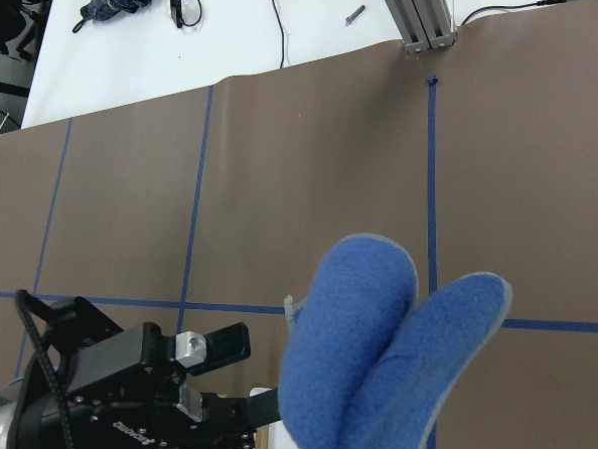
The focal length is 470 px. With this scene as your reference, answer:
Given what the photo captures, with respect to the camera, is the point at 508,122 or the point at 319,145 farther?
the point at 319,145

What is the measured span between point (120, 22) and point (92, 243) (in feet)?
2.18

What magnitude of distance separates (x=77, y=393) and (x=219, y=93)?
0.65m

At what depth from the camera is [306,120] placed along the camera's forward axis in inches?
28.83

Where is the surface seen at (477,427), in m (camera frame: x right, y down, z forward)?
(0.198, 0.225, 0.521)

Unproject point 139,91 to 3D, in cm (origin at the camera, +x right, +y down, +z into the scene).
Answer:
(-38.6, -32.3, 111.9)

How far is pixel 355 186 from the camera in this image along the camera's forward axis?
663 millimetres

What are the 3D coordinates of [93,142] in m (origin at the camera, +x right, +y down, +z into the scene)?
(-0.438, -0.175, 0.984)

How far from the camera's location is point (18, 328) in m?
0.95

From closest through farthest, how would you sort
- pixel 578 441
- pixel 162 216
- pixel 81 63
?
pixel 578 441, pixel 162 216, pixel 81 63

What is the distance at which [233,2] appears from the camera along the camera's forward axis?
41.06 inches

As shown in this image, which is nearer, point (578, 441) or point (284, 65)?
point (578, 441)

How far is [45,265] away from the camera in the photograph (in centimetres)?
95.9

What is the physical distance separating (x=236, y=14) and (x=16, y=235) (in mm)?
697

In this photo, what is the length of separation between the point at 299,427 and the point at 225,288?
0.60 m

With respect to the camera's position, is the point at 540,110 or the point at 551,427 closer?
the point at 551,427

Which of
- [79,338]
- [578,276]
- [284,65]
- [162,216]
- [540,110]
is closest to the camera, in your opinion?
[79,338]

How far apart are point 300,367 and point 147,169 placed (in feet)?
2.62

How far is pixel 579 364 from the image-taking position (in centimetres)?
49.0

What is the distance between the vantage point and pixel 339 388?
5.77 inches

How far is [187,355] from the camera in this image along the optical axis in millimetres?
283

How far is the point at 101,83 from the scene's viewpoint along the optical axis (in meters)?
1.20
